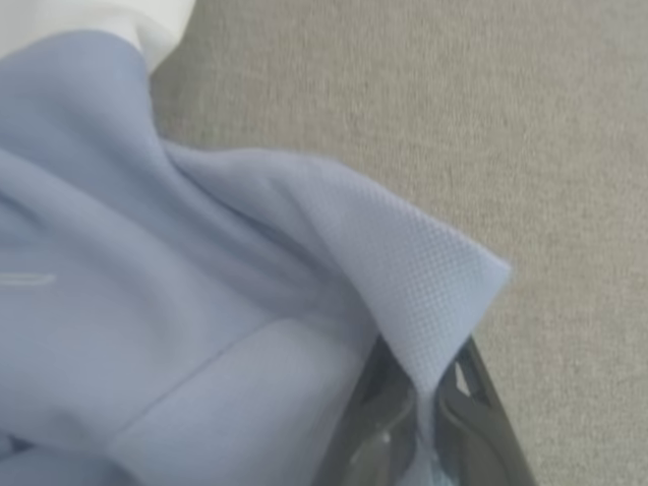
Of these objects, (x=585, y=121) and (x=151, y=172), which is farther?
(x=585, y=121)

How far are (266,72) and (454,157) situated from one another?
0.075 metres

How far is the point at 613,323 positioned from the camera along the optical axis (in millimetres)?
181

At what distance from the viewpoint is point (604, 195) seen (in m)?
0.199

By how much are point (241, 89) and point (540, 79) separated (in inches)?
5.04

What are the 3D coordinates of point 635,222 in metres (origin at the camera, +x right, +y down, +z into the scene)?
(0.134, -0.010, 0.199)

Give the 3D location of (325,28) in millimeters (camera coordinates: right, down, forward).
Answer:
(1, -82, 201)

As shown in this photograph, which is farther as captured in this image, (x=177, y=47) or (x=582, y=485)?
(x=177, y=47)

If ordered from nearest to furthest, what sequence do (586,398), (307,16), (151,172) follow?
(151,172)
(586,398)
(307,16)

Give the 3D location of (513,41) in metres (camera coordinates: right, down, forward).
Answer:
(0.084, -0.090, 0.218)

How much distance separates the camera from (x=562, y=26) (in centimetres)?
22.9

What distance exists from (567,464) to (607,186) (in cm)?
11.7

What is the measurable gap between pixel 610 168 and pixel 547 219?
4.6cm

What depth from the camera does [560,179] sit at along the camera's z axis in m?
0.197

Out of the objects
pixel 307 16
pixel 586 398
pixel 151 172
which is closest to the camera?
pixel 151 172

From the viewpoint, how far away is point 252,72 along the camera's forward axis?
18.8 cm

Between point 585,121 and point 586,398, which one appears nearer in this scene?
point 586,398

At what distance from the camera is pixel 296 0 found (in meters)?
0.204

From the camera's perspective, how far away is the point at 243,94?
0.183 metres

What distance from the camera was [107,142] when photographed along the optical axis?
0.142 meters

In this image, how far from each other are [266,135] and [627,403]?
0.166 m

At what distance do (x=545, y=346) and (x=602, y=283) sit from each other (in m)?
0.040

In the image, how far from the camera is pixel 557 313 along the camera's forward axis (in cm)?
17.7
